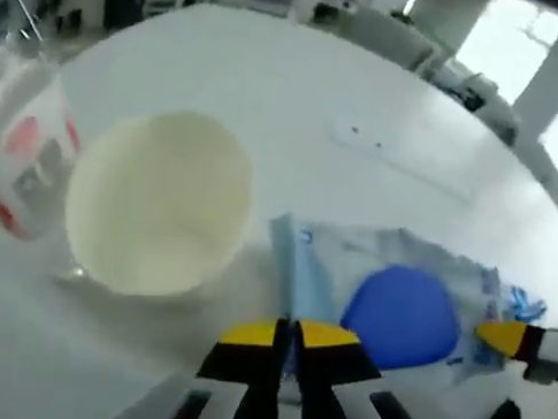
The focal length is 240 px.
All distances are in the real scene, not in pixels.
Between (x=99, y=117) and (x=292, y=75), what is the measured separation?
26.7 centimetres

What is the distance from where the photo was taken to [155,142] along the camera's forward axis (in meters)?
0.079

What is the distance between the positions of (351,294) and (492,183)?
19.17 inches

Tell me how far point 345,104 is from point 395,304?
0.276 metres

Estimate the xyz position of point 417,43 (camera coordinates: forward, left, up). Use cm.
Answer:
(82.2, -64.6, 80.0)

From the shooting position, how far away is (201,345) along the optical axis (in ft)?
0.381

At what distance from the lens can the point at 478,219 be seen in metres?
0.267

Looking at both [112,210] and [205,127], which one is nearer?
[112,210]

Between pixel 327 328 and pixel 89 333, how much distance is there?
0.442ft

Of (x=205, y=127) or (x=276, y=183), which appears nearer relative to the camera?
(x=205, y=127)

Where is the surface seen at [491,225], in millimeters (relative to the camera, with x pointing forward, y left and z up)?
(276, -336, -21)

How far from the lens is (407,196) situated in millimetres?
237

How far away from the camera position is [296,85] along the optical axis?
0.305m

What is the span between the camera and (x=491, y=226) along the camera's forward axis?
10.79 inches

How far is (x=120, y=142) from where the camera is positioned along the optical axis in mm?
74

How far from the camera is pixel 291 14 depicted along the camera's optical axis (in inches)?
65.55

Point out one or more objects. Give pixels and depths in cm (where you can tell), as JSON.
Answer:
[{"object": "white table", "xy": [287, 86], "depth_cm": 29.6}, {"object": "white-and-blue plastic packet", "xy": [350, 254], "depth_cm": 14.8}, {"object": "cream bowl", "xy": [160, 219]}, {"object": "red label", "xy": [25, 132]}]

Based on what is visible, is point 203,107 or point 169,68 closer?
point 203,107
